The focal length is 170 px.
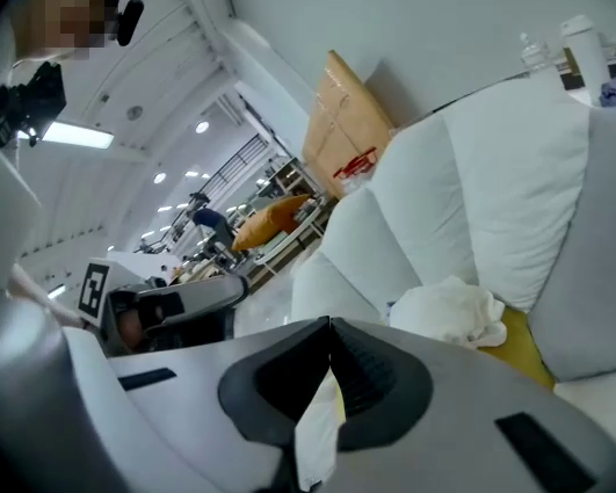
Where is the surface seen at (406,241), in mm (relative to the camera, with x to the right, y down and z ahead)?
(227, -8, 366)

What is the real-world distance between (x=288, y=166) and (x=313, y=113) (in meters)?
1.634

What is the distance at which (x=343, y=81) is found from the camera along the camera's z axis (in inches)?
24.49

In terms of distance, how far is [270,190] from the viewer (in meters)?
3.338

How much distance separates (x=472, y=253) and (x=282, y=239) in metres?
0.828

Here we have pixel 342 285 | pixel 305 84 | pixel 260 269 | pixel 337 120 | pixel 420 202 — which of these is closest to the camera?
pixel 420 202

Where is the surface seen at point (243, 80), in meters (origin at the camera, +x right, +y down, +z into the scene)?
(-1.146, -2.650, 2.082)

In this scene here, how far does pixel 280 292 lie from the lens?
1.983 m

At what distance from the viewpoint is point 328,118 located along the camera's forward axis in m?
1.041

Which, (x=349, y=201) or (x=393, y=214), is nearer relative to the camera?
(x=393, y=214)

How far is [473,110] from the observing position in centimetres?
16.5

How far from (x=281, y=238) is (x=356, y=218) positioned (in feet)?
1.869

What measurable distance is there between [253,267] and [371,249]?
2.548 meters

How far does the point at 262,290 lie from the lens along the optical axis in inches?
93.15

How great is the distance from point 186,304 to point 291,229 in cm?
89.3

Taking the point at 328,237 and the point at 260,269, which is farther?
the point at 260,269

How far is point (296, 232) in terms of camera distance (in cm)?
88.8

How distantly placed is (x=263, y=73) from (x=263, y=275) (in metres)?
2.432

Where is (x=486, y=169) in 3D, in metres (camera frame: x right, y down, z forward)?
(0.269, -0.112, 0.170)

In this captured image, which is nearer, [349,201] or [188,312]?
[188,312]

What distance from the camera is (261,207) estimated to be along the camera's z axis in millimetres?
1541

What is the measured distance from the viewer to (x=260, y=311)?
199.8 centimetres

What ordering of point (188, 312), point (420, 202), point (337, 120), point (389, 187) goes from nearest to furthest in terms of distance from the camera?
point (188, 312), point (420, 202), point (389, 187), point (337, 120)
